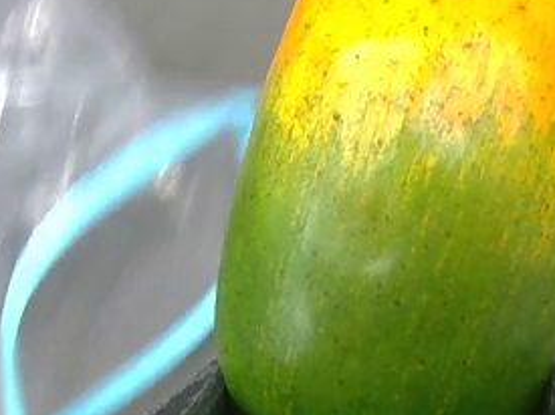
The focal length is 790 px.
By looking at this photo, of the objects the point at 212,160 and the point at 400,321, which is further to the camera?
the point at 212,160

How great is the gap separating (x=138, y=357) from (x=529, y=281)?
0.296 meters

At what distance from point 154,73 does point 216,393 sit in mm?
346

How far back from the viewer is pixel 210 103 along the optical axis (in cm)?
43.2

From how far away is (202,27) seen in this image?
0.457 metres

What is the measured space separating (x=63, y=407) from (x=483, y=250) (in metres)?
0.314

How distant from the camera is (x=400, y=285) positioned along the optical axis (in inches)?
4.13

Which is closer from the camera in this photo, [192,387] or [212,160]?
[192,387]

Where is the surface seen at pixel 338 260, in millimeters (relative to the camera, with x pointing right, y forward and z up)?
(8, 107, -7)

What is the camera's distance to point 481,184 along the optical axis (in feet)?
0.328

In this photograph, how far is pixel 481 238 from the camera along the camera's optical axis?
10.2 centimetres

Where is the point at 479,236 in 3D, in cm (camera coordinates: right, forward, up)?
(2.7, 10.2, -0.4)

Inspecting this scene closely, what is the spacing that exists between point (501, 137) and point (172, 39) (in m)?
0.378

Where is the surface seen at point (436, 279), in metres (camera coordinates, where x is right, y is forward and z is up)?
(0.021, 0.104, -0.010)

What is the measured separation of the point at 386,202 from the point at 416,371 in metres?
0.025

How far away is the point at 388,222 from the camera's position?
10.3 centimetres

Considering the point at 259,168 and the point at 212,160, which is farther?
the point at 212,160

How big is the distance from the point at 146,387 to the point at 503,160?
29.8 centimetres

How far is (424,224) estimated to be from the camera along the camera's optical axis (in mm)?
102

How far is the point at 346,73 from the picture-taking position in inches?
4.16

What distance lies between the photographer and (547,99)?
0.099m
